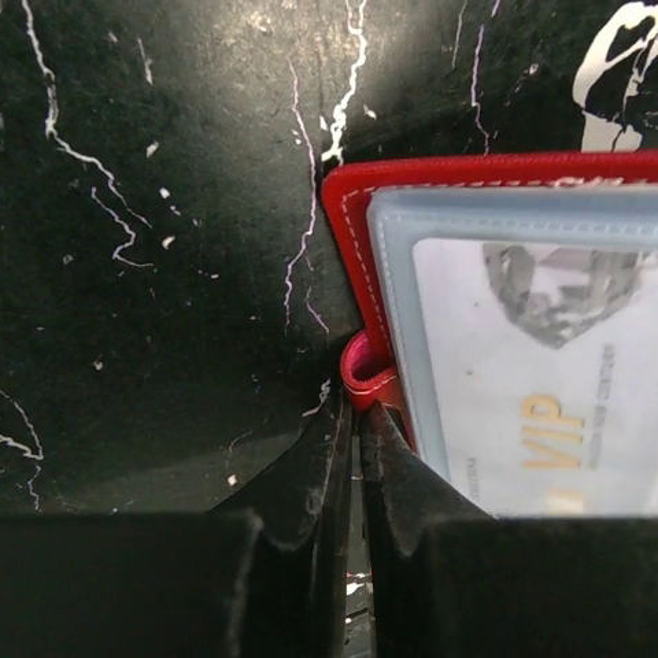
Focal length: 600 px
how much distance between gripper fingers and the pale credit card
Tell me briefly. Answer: The straight-line distance between the gripper tips and the pale credit card is 2.5 in.
